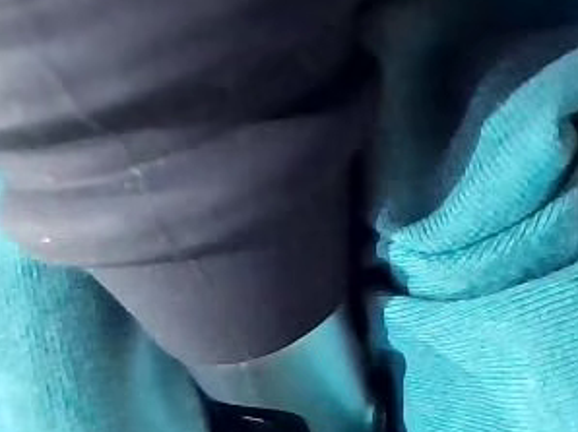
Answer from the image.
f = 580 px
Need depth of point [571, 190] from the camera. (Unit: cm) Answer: 6.0 cm
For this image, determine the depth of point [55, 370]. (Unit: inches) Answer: 2.8 in
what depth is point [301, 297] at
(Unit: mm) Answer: 70 mm
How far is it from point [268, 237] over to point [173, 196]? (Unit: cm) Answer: 1.1 cm
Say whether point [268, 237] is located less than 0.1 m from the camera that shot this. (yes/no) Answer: Yes
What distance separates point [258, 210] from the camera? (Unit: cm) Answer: 6.3 cm
